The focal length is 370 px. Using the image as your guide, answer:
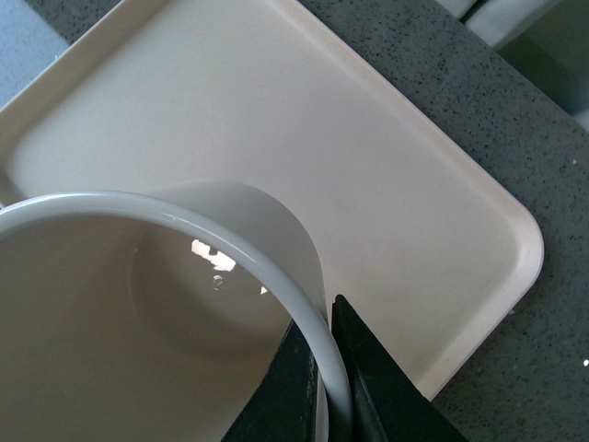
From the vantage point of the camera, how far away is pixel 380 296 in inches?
8.69

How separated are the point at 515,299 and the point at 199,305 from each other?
184 mm

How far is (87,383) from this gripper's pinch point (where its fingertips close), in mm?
82

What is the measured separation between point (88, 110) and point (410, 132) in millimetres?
196

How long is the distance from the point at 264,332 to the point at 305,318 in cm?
10.1

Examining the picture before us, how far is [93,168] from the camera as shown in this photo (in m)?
0.215

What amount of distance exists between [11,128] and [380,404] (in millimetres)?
252

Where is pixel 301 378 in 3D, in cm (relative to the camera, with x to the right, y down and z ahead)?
(0.1, 2.8, 6.8)

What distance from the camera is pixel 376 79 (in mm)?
227

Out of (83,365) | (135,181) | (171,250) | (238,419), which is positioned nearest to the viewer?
(238,419)

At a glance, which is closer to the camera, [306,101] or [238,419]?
[238,419]

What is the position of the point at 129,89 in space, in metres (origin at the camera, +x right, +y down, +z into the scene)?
(-0.100, -0.082, 0.220)

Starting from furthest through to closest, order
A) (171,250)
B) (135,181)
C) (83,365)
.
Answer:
(135,181) > (171,250) > (83,365)

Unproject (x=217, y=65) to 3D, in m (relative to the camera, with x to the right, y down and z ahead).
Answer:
(-0.047, -0.098, 0.225)

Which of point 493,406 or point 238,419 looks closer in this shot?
point 238,419

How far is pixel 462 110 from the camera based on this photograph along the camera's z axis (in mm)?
233

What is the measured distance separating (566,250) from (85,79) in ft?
1.042

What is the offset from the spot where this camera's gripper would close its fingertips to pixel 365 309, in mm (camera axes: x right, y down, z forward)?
(35, 28, 119)

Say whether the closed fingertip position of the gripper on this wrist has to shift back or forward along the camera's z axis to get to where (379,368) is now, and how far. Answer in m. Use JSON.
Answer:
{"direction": "back", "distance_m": 0.030}

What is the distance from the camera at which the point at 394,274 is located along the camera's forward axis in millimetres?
222

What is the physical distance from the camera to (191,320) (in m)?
0.159

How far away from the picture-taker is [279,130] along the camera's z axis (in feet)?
0.735

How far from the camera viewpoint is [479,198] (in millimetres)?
227

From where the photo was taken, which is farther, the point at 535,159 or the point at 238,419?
the point at 535,159

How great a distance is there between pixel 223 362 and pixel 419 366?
125mm

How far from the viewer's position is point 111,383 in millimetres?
124

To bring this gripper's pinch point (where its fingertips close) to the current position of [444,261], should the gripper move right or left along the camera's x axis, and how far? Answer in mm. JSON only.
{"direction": "right", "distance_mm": 84}
